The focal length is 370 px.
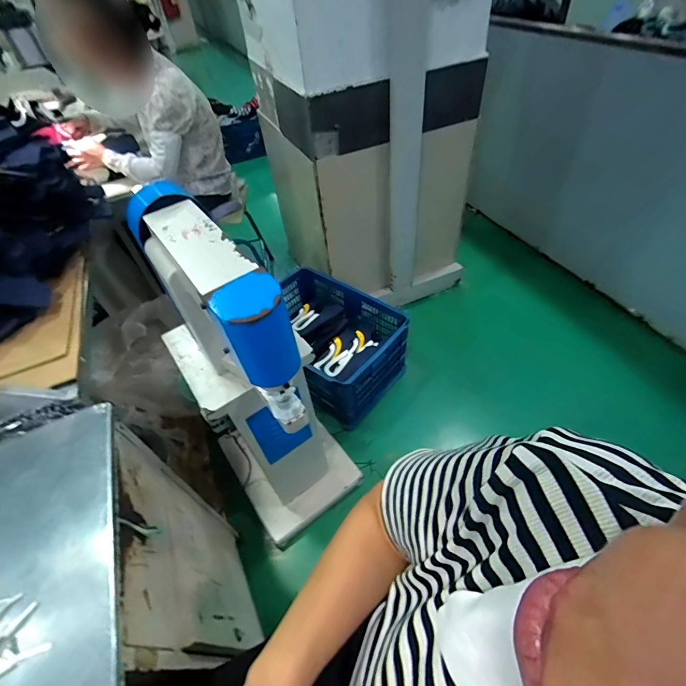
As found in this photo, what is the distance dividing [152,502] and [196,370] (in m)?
0.274

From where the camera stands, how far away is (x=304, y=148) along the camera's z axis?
48.80 inches

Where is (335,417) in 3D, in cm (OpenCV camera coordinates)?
(-2.9, 28.6, 141.3)

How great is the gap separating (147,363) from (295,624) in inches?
47.94

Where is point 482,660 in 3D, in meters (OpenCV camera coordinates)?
(0.070, 0.159, 0.185)

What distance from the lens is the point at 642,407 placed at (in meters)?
1.817

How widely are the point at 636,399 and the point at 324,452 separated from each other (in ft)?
5.286

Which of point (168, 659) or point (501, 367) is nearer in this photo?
point (168, 659)

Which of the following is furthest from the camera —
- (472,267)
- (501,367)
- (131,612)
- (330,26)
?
(501,367)

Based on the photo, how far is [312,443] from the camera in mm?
1228

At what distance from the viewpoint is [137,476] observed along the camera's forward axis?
2.133ft

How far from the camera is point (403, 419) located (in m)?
1.478

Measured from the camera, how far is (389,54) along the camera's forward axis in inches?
44.29

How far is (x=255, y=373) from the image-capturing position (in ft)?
1.804

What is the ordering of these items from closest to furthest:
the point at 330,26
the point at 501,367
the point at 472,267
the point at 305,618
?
the point at 305,618 < the point at 330,26 < the point at 472,267 < the point at 501,367

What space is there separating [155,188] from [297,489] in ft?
3.074

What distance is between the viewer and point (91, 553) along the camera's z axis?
19.20 inches

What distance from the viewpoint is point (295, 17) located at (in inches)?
39.32

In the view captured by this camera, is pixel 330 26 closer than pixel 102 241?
Yes

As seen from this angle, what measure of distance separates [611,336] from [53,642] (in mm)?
2188

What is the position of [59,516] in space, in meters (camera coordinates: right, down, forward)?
(-0.400, 0.245, 0.522)

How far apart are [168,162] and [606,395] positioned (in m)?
2.257
